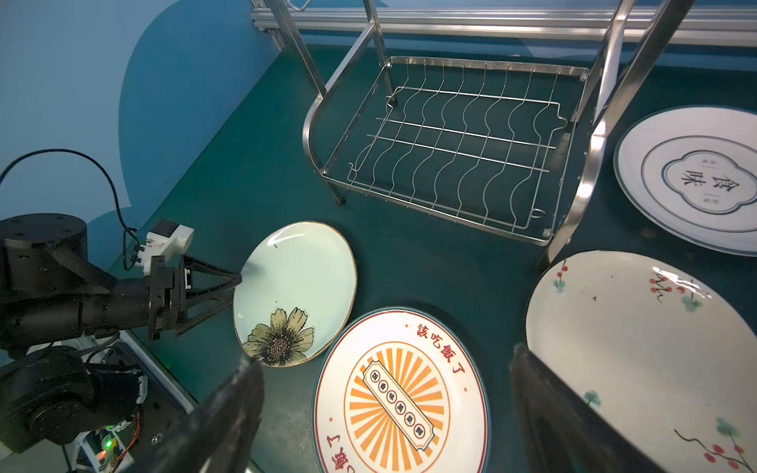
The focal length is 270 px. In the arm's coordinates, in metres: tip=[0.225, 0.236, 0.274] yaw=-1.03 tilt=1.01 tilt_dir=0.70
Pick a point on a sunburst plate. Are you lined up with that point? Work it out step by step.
Sunburst plate: at (401, 392)
Where the gripper would land if lowered straight down: (434, 383)
Offset right in the image ~ -0.039 m
Offset up in the image ~ -0.008 m
Image right, in the arm's axes = (cos(yaw), sin(yaw)) = (cos(-1.03), sin(-1.03)) = (0.515, -0.857)
Image up, in the arm's axes = (-sin(yaw), cos(yaw)) = (0.857, 0.515)
Move = offset right * image right + offset up * image up = -0.039 * (0.515, -0.857) + (-0.008) * (0.857, 0.515) = (-0.027, 0.029) m
Goal = tip + move = (0.225, 0.236) + (-0.027, 0.029) = (0.198, 0.265) m
Distance to move = sqrt((-0.027)**2 + 0.029**2) = 0.040 m
Lined up (within 0.02 m)? 0.040 >= 0.02, so no
